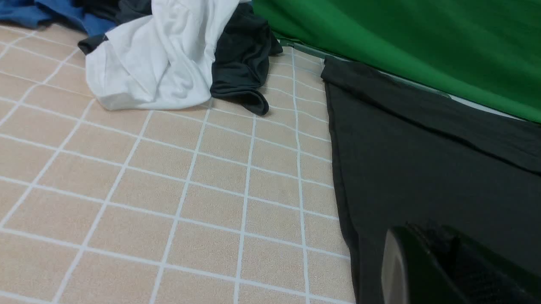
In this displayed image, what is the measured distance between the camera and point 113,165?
12.35 inches

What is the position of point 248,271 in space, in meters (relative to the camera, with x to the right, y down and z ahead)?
(-0.016, 0.087, 0.280)

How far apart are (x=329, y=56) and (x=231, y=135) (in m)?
0.28

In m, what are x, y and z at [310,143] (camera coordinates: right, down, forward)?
(0.046, -0.010, 0.439)

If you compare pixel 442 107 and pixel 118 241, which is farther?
pixel 442 107

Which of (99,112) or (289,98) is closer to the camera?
(99,112)

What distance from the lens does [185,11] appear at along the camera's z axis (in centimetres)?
42.2

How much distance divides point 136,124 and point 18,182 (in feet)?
0.36

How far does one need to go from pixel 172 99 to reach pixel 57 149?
0.389ft

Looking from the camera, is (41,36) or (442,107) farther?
(442,107)

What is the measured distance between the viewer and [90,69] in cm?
37.2

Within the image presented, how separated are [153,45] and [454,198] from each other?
0.37 metres

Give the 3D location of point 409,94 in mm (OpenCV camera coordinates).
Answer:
(219, -91, 611)

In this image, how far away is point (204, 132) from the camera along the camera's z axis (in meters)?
0.38

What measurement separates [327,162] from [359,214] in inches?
3.14

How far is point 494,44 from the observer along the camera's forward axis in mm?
612

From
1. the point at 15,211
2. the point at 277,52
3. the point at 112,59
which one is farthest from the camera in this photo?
the point at 277,52

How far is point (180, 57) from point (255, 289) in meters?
0.25

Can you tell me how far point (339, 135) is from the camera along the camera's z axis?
1.498 feet

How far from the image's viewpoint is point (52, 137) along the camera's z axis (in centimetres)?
31.5

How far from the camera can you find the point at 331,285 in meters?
0.29

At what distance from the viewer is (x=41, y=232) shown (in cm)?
25.3

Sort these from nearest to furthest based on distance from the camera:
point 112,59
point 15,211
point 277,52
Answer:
point 15,211 → point 112,59 → point 277,52
